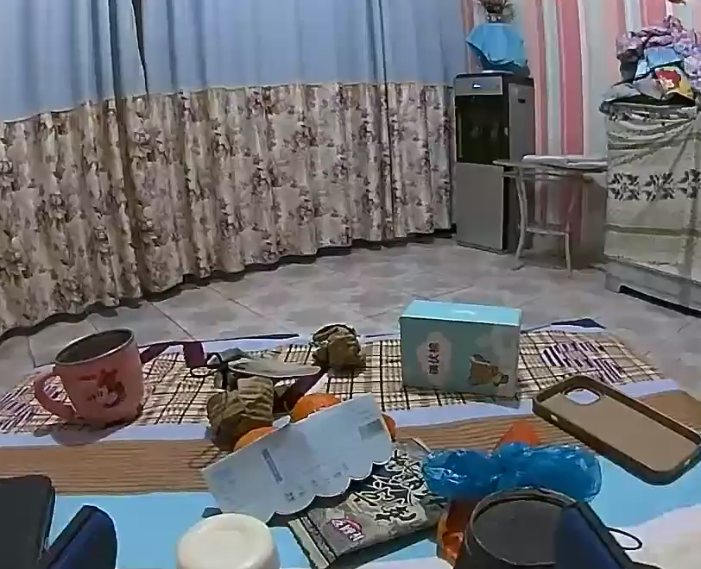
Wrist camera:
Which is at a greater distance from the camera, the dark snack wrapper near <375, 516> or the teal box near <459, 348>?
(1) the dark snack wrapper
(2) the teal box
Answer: 2
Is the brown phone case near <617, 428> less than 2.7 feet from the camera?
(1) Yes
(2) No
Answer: 1
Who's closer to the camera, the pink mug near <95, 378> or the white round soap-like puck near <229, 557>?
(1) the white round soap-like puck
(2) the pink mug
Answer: 1
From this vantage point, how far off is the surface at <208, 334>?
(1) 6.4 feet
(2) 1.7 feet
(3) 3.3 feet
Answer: 1
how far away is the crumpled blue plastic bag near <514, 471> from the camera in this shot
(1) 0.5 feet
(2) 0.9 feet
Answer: 2
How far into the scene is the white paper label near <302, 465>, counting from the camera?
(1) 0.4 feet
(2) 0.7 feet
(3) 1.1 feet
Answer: 3
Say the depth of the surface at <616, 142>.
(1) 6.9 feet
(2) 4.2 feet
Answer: 1
